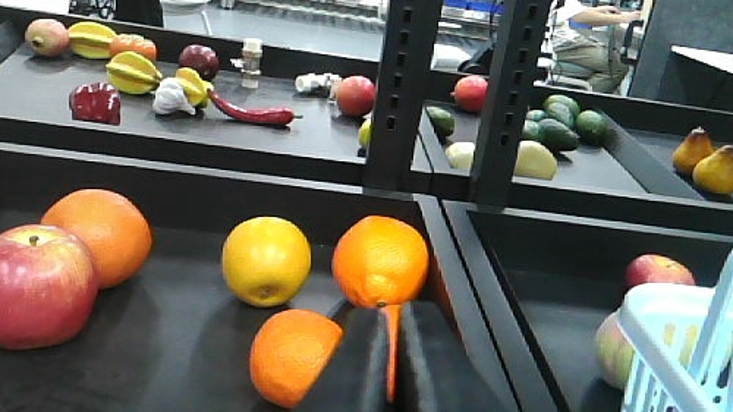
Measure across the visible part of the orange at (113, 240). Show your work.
Physical size ~ 9.0 cm
Edges: (71, 194), (139, 269)
Apparent size = sqrt((139 - 71)**2 + (269 - 194)**2) = 101 px
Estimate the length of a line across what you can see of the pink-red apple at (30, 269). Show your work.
Physical size ~ 9.5 cm
Edges: (30, 225), (30, 348)
Apparent size = 348 - 225 = 123 px
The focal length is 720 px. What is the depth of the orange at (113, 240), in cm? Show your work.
Depth = focal length * physical size / apparent size = 720 * 9.0 / 101 = 64.2 cm
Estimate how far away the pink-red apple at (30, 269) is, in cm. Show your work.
Depth = focal length * physical size / apparent size = 720 * 9.5 / 123 = 55.6 cm
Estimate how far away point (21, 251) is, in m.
0.546
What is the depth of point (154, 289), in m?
0.688
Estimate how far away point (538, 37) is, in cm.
79.4
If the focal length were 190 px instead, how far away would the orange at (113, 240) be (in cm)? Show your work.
Depth = focal length * physical size / apparent size = 190 * 9.0 / 101 = 16.9 cm
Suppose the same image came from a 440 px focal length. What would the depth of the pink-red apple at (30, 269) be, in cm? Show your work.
Depth = focal length * physical size / apparent size = 440 * 9.5 / 123 = 34.0 cm
